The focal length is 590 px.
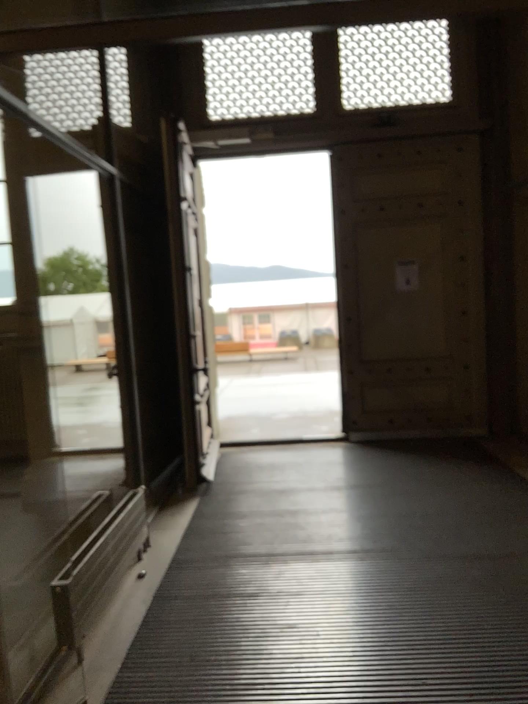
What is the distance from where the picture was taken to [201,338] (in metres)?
4.71

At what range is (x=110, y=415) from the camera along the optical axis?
4.62 m

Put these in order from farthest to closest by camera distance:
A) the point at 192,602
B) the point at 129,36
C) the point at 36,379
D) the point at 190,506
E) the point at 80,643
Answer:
the point at 36,379
the point at 190,506
the point at 192,602
the point at 80,643
the point at 129,36

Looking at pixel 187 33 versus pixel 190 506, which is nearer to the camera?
pixel 187 33

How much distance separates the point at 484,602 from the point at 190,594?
4.66 feet

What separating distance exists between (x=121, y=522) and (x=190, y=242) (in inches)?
87.4

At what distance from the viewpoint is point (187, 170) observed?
4.45 metres

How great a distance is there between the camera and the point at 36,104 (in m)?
4.36

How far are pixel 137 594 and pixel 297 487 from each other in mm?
1728

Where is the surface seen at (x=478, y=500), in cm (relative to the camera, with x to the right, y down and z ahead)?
(146, 103, 405)

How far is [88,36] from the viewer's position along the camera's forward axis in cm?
183

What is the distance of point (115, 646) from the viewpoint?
2.61 metres

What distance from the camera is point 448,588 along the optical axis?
2908 mm

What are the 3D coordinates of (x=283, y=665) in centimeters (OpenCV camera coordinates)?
(7, 127, 238)

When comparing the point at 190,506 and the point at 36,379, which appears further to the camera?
the point at 36,379

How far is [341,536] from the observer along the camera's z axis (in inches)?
141

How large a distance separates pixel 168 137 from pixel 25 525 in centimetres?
293

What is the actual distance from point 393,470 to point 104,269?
9.20ft

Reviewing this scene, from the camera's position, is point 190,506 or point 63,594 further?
point 190,506

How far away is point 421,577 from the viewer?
3.03m

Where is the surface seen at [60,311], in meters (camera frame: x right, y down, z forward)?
(-1.56, -0.30, 4.53)

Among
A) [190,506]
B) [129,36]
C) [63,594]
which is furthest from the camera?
[190,506]

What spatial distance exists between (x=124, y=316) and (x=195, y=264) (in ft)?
2.21
